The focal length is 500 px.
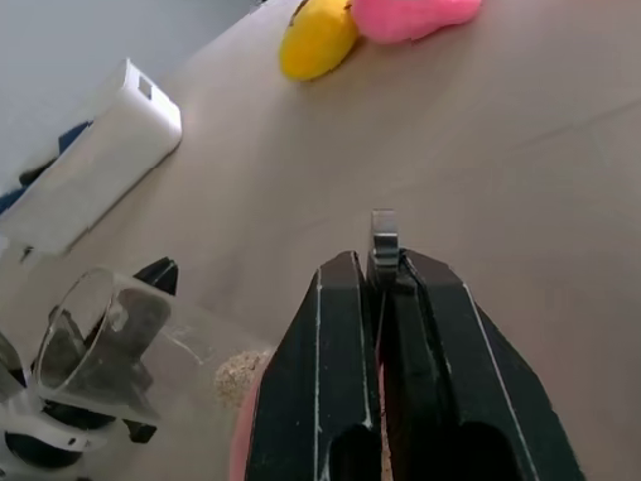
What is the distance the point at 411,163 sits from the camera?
30.7 cm

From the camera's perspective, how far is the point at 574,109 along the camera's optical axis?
250 mm

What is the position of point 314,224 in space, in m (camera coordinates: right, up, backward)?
(-0.004, 0.011, -0.341)

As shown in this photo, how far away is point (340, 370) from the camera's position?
0.062 metres

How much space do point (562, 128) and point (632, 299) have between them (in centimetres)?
10.0

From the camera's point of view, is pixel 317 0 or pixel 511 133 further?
pixel 317 0

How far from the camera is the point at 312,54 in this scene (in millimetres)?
404

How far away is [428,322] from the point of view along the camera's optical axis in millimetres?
70

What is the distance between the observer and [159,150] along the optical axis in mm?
557

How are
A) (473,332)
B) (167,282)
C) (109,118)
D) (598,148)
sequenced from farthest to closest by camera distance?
1. (109,118)
2. (167,282)
3. (598,148)
4. (473,332)

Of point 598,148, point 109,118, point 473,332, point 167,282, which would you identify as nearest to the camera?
point 473,332

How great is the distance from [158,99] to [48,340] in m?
0.409

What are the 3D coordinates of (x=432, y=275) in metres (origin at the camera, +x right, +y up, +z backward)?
(0.018, -0.006, -0.079)

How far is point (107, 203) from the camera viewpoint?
1.931ft

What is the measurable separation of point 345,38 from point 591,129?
0.708 ft

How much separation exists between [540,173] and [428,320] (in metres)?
0.204

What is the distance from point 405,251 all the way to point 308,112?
35.7 centimetres

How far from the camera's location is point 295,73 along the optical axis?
42.2cm

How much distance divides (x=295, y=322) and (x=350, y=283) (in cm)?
1.2

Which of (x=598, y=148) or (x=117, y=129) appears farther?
(x=117, y=129)

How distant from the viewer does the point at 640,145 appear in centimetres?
21.9

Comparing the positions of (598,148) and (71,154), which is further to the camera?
(71,154)

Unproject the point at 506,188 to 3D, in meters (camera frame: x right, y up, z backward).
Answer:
(0.095, 0.027, -0.253)
